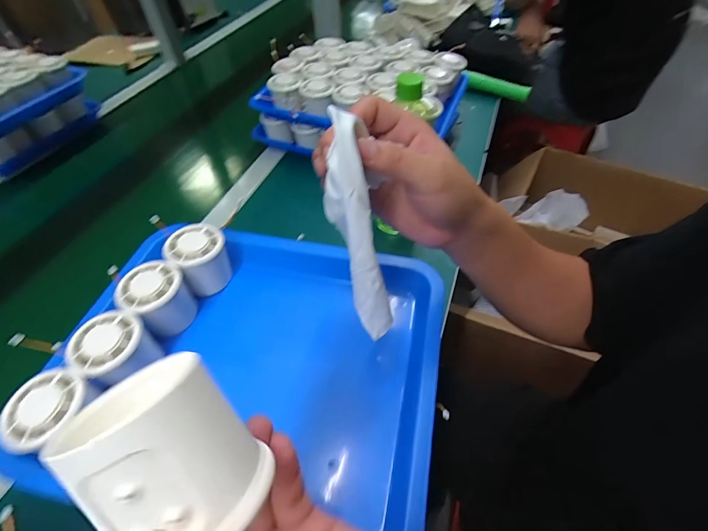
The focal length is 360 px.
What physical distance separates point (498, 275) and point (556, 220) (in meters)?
0.79

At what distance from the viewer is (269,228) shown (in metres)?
0.60

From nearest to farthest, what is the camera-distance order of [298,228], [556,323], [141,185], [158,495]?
[158,495], [556,323], [298,228], [141,185]

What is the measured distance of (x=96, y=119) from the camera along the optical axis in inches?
30.26

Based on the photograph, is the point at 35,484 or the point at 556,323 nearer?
the point at 35,484

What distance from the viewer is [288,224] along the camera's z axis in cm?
60.7

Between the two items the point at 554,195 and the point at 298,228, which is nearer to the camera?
the point at 298,228

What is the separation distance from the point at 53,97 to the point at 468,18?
988 millimetres

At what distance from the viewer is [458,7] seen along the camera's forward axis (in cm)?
103.7

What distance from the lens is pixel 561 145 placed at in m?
1.33

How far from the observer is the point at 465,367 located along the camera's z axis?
77.3 centimetres

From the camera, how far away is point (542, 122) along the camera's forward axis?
129.3cm

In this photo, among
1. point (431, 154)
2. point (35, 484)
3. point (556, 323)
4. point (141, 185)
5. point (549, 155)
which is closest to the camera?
point (431, 154)

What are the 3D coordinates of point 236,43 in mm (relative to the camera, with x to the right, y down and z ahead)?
(-340, -645, 1046)

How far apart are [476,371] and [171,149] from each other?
3.269ft

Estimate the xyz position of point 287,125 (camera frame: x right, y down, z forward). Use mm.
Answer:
(-113, -240, 620)

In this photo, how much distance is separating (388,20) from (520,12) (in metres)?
0.49

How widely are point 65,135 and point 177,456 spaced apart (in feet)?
2.89

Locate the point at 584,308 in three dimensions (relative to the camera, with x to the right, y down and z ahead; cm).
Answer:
(21.9, 4.1, 34.4)

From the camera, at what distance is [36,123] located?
672 mm

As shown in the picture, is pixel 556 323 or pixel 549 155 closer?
pixel 556 323

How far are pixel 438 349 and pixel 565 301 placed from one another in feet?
0.43

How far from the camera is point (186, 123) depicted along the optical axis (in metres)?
1.05
